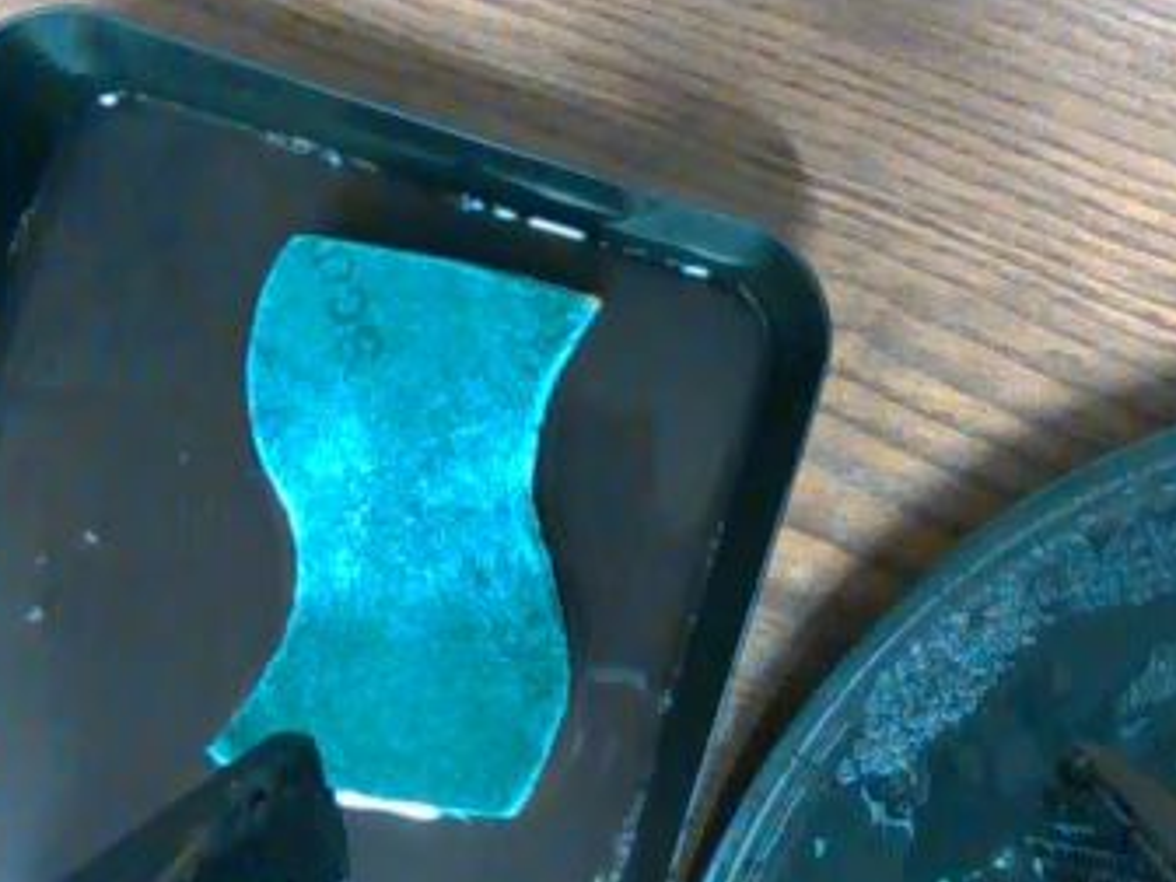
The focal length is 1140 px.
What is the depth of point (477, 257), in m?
0.27
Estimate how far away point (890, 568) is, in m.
0.28
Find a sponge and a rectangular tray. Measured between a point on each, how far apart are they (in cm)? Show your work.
Sponge: pixel (411, 344), depth ~ 24.1 cm
Rectangular tray: pixel (29, 582), depth ~ 25.7 cm
Offset across the image ~ 10.6 cm
Depth offset = 25.7 - 24.1 = 1.6 cm
Straight-line distance = sqrt(offset across the image**2 + depth offset**2) = sqrt(10.6**2 + 1.6**2) = 10.7 cm
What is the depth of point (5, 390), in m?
0.26
